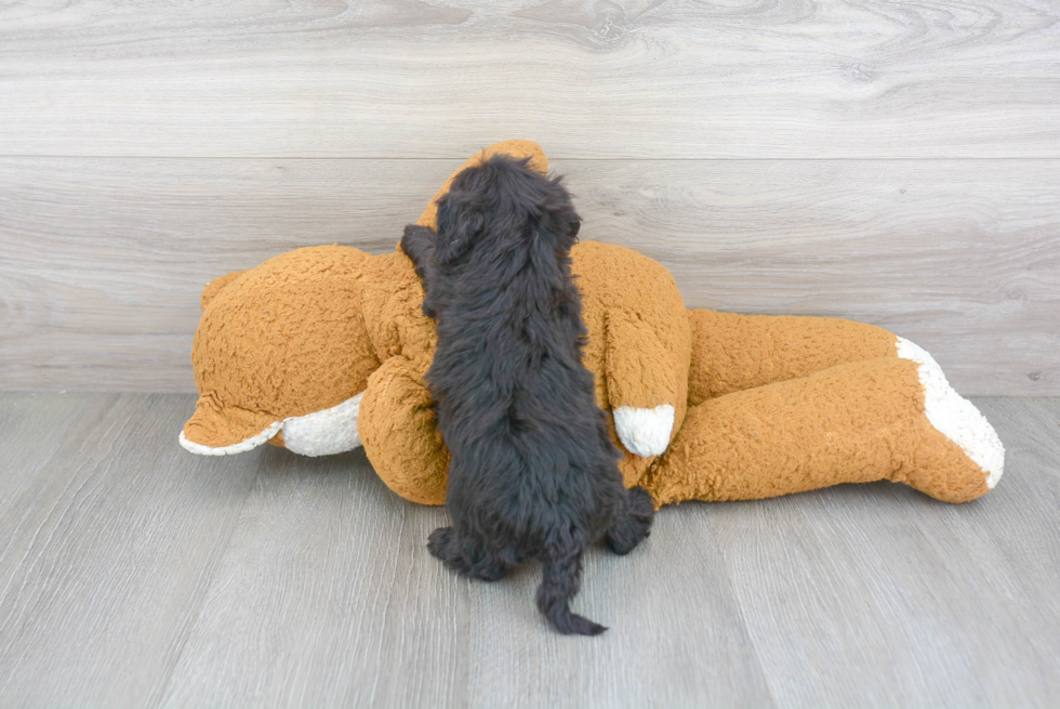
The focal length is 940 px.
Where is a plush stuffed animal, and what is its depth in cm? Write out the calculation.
Pixel: (640, 362)
Opposite edges: (199, 342), (997, 440)
Span in the image = √((997 − 199)² + (440 − 342)²) = 804 px
Actual span ≈ 69.1 cm
Depth = focal length × actual span ÷ span in the image = 940 × 69.1 ÷ 804 = 80.8 cm
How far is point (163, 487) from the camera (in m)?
0.870
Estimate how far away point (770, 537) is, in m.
0.793
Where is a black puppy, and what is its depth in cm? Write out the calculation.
Pixel: (518, 390)
Opposite edges: (482, 166), (560, 630)
Span in the image = √((560 − 482)² + (630 − 166)²) = 471 px
Actual span ≈ 34.8 cm
Depth = focal length × actual span ÷ span in the image = 940 × 34.8 ÷ 471 = 69.5 cm
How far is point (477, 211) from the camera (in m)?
0.697
